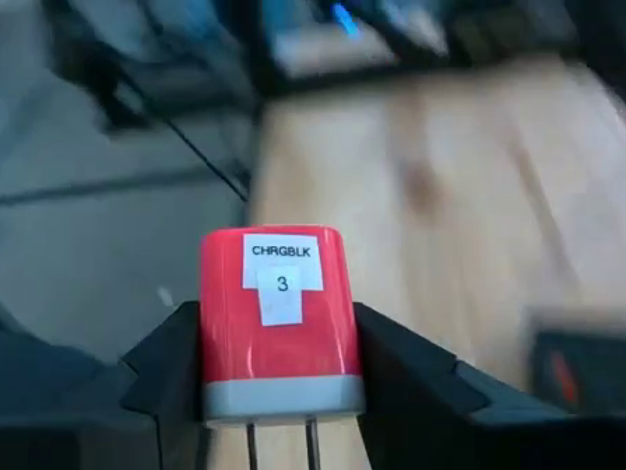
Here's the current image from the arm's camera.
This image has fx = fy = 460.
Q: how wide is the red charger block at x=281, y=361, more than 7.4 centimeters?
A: nope
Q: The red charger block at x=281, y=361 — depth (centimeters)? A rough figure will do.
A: roughly 9 centimeters
